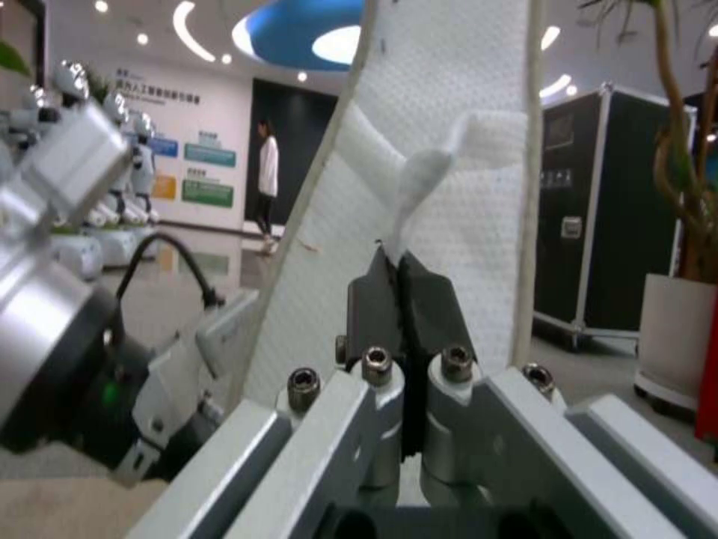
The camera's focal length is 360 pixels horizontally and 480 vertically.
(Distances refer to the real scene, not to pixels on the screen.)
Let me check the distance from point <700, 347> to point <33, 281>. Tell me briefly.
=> roughly 6.9 ft
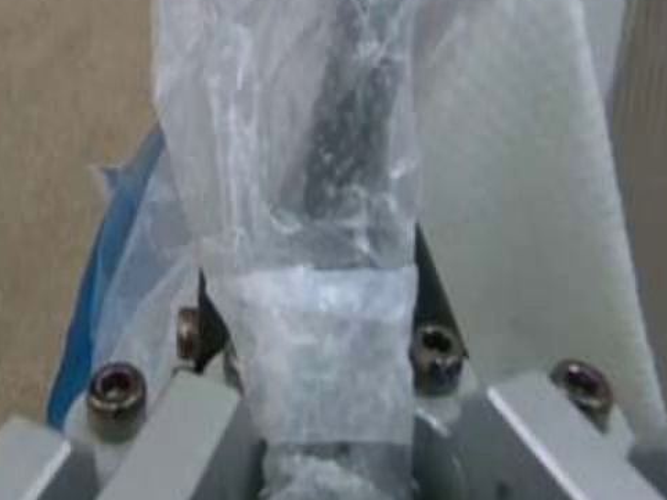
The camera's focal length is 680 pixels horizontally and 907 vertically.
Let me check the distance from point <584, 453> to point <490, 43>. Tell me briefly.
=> roughly 0.3 ft
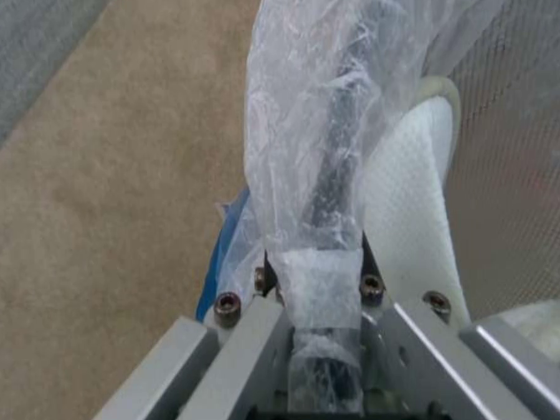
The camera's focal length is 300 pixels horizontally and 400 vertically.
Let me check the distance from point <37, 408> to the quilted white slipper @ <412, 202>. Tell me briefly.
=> roughly 1.4 ft
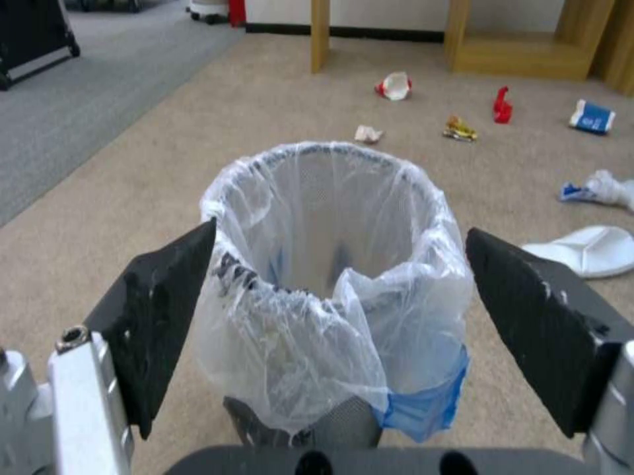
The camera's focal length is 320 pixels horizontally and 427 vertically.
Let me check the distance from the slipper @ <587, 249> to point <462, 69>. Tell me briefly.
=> roughly 3.4 ft
